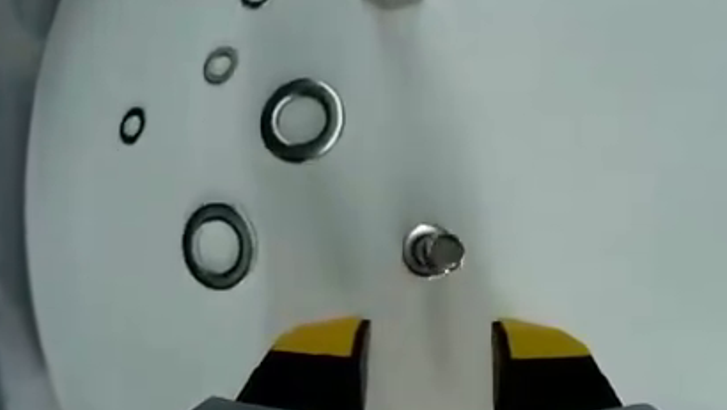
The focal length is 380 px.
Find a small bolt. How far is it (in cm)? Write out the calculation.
Location: (433, 249)
Opposite edges: (403, 251), (463, 251)
Apparent size = 463 - 403 = 60 px
Physical size ≈ 2.2 cm
Distance = focal length * physical size / apparent size = 380 * 2.2 / 60 = 13.9 cm
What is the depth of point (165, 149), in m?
0.143
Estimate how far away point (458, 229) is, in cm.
13.9
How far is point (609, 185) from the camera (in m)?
0.145
